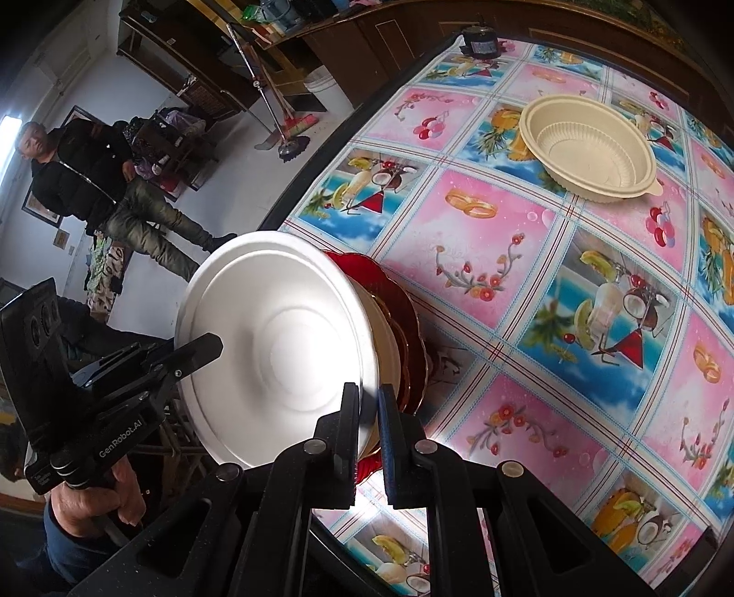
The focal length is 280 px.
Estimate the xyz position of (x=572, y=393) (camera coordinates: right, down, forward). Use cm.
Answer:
(16.0, 5.9, 16.6)

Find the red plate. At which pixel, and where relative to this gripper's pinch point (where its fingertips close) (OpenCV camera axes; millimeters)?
(403, 316), offset (28, -37, 66)

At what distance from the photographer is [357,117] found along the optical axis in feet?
1.18

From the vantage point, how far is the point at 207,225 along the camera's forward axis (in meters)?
2.03

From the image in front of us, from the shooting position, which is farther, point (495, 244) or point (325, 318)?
point (495, 244)

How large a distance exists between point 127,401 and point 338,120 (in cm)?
207.6

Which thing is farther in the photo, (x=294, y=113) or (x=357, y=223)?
(x=294, y=113)

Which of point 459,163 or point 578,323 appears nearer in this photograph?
point 578,323

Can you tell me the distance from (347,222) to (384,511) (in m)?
0.29

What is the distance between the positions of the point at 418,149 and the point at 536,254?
0.614ft

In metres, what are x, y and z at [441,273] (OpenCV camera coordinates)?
(0.069, -0.039, 0.241)

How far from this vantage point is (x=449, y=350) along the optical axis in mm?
221

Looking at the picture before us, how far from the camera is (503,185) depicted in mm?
232

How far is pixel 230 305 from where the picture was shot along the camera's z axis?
0.18m

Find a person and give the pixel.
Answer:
(92, 183)

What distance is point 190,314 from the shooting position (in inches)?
6.69

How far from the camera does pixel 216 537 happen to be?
4.2 centimetres

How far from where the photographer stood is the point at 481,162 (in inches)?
9.76

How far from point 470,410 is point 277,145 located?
7.645 feet

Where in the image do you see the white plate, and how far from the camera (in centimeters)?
[275,348], 18.8 centimeters
